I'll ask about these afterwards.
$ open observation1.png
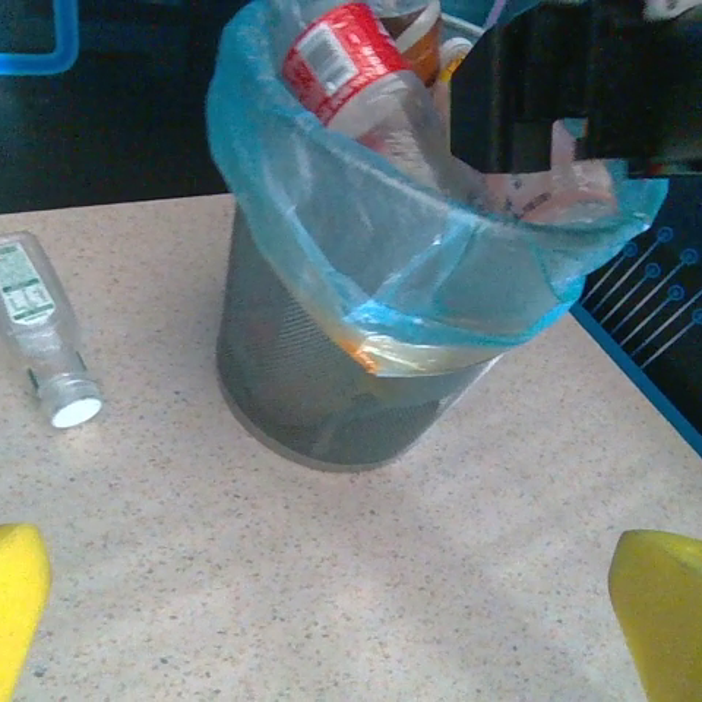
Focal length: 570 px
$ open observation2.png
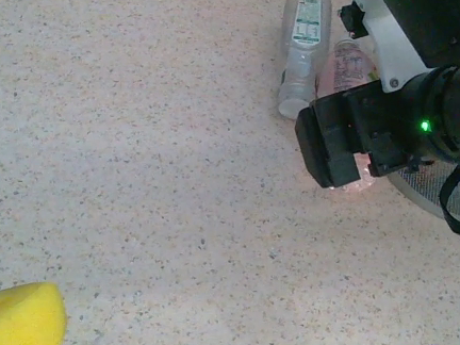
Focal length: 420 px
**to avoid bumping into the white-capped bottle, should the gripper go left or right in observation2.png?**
left

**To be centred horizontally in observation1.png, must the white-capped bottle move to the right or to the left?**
right

